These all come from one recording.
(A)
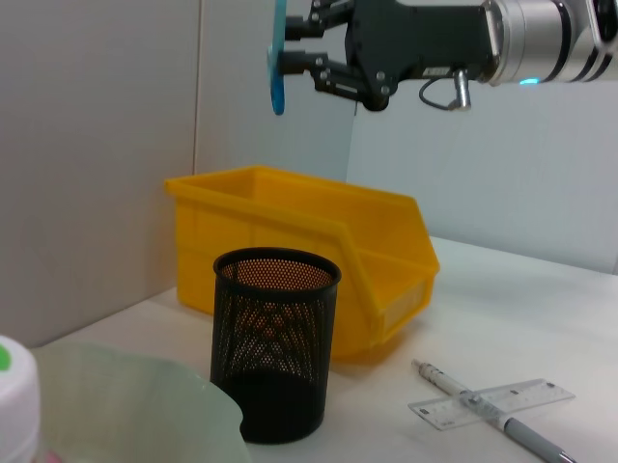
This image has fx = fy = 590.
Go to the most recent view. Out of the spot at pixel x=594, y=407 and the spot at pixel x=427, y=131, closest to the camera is the spot at pixel x=594, y=407.
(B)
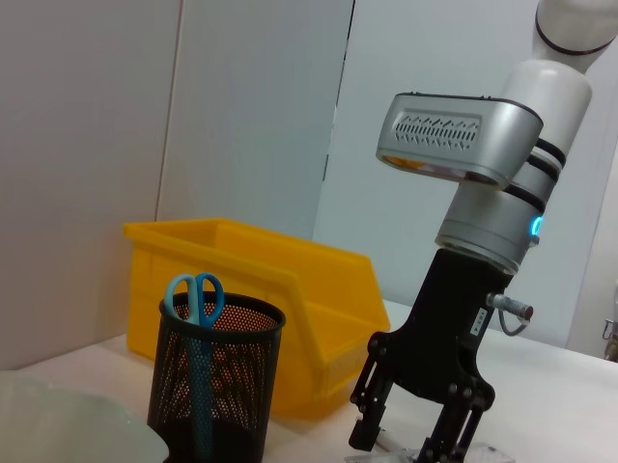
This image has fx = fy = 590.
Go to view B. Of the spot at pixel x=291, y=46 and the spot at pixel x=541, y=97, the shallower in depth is the spot at pixel x=541, y=97.
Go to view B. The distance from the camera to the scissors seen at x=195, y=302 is 15 in.
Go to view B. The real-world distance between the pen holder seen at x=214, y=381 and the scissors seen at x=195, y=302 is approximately 2 in.
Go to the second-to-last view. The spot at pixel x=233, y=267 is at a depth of 16 in.
